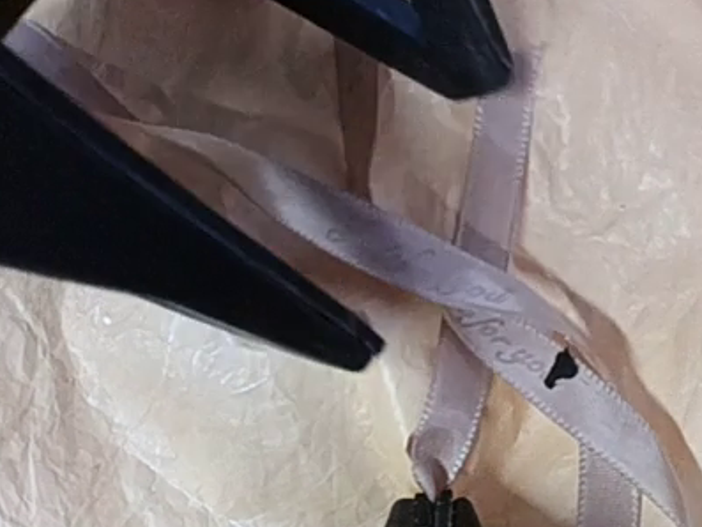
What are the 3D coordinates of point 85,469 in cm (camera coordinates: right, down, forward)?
(-5.5, 4.3, 11.3)

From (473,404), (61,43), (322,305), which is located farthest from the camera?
(61,43)

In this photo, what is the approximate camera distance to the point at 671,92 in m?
0.100

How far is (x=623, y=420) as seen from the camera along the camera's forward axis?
3.55 inches

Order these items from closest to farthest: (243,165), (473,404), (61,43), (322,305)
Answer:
(322,305) < (473,404) < (243,165) < (61,43)

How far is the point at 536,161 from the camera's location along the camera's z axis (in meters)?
0.105

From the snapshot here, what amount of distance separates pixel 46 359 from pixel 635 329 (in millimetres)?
119

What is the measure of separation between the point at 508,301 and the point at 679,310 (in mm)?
31

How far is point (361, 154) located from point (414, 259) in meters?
0.025

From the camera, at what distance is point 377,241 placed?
10.7cm

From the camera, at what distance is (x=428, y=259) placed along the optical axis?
0.337 ft

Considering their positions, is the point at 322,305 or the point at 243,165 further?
the point at 243,165

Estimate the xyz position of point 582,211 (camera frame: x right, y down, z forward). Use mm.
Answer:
(41, -9, 101)

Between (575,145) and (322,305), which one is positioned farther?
(575,145)

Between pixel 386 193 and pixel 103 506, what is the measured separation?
8.4 cm

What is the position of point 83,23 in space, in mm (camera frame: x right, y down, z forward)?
(-71, -60, 137)

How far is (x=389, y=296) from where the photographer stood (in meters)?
0.104

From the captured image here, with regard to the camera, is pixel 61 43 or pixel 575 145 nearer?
pixel 575 145

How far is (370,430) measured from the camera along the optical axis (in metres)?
0.100

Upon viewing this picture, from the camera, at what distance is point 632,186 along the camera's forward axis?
10.0 cm

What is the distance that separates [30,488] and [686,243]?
141 mm

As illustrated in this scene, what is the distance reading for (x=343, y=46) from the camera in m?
0.122

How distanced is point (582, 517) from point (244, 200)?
0.274ft
